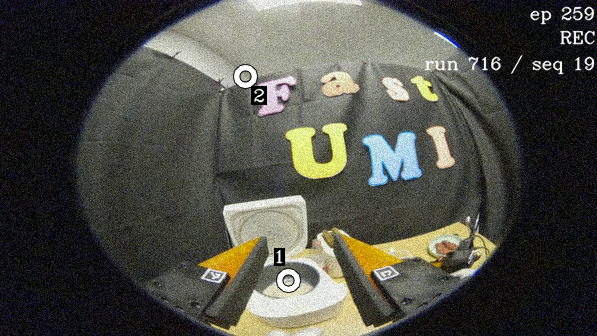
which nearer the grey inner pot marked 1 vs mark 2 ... The grey inner pot marked 1.
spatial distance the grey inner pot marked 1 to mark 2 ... 126.9 in.
